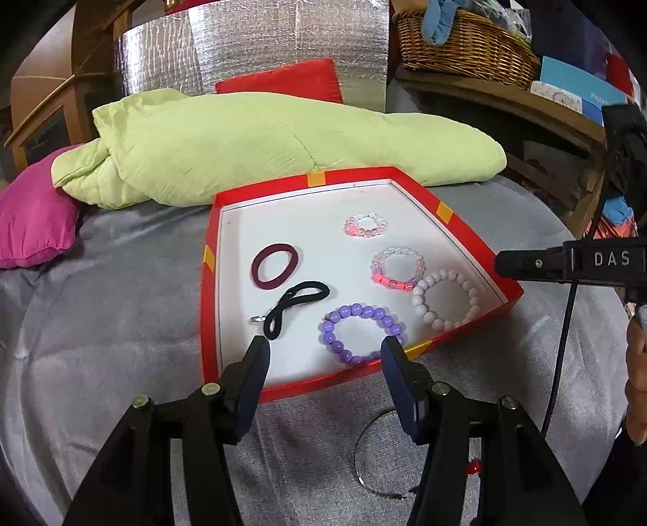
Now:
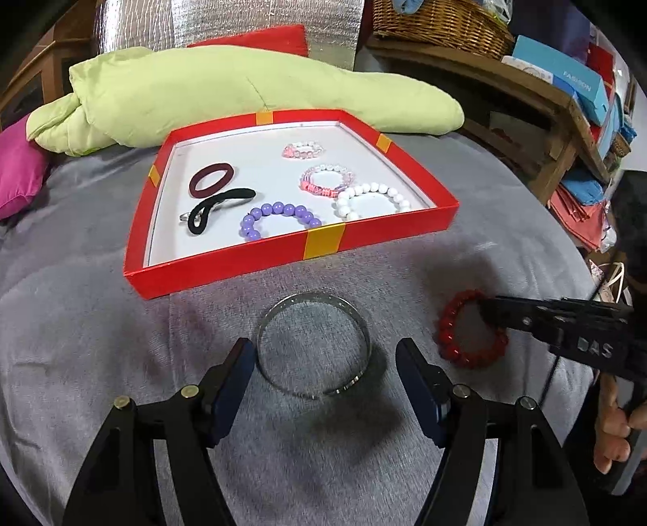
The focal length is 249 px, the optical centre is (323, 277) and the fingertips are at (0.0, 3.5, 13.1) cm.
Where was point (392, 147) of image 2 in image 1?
[453, 218]
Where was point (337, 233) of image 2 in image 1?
[423, 348]
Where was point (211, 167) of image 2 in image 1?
[271, 247]
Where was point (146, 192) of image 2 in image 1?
[205, 282]
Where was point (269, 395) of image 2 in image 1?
[365, 499]
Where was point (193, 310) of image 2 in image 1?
[283, 425]
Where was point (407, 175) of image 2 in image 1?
[473, 255]
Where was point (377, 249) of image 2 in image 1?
[452, 349]
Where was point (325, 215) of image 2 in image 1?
[403, 314]
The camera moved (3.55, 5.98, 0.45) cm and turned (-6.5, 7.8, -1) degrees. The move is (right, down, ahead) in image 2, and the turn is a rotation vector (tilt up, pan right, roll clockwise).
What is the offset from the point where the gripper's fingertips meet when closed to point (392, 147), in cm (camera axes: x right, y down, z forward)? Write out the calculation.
In image 1: (453, 218)
Lens distortion: too large to triangulate
Depth ≈ 25.7 cm
Right of the camera ≈ 8.2 cm
Down from the camera ≈ -15.4 cm
Offset = (right, down, depth) − fingertips = (8.2, -15.4, 25.7) − (0.0, 3.5, 13.1) = (8.2, -18.9, 12.6) cm
Is that point where the fingertips would close? no
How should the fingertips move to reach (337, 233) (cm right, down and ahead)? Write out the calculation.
In image 1: (423, 348)
Lens distortion: too large to triangulate
Depth ≈ 16.2 cm
Right of the camera = (x − centre x) × depth / focal length = (337 − 323) × 16.2 / 249 = 0.9 cm
Down from the camera = (y − centre y) × depth / focal length = (233 − 277) × 16.2 / 249 = -2.9 cm
Offset = (right, down, depth) − fingertips = (0.9, -2.9, 16.2) − (0.0, 3.5, 13.1) = (0.9, -6.4, 3.1) cm
Is that point where the fingertips would close? no
